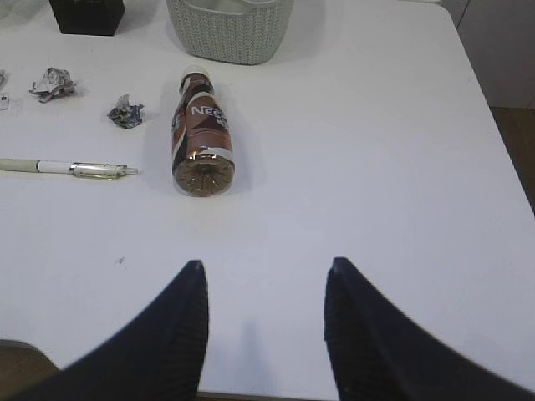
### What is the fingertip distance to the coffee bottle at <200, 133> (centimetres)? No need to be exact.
27 centimetres

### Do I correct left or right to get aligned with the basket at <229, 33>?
left

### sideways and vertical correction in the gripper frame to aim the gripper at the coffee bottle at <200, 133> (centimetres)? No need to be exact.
left by 5 centimetres / down by 4 centimetres

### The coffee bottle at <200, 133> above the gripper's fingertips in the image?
yes

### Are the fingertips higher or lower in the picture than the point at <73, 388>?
higher

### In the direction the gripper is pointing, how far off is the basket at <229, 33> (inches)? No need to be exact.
17 inches

